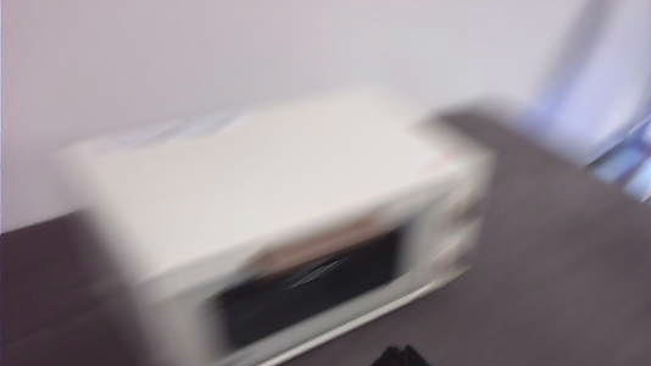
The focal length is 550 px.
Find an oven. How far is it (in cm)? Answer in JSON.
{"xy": [282, 229], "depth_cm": 47.5}
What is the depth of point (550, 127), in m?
1.498
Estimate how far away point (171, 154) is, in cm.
54.3
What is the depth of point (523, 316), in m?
0.714
